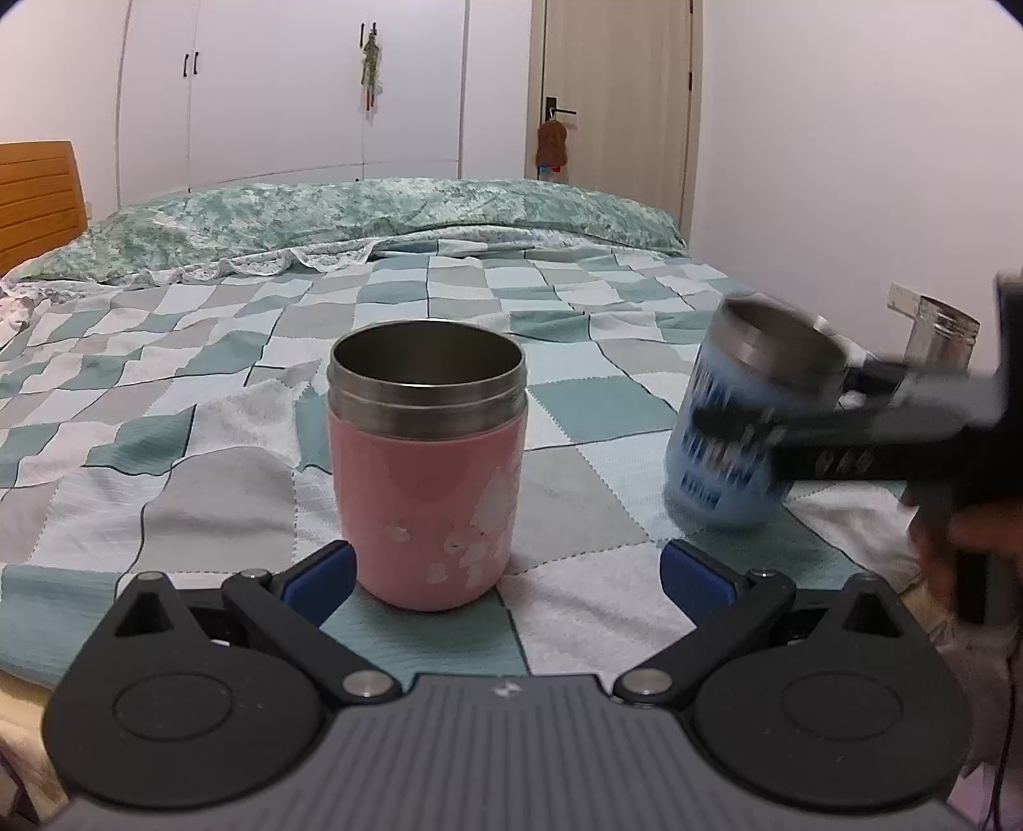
width of the pink steel-rimmed cup seen at (424,473)? Measure in centimeters. Return JSON. Answer: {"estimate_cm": 7.3}
So how far is the green checked cover seen at (447,287) from the rolled green quilt seen at (383,210)? Measure in centimeters. Return JSON. Answer: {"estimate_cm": 38.8}
Tell me which of the pink steel-rimmed cup seen at (424,473) and the blue cup seen at (720,477) is more distant from the lens. Return JSON. Answer: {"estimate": "blue cup"}
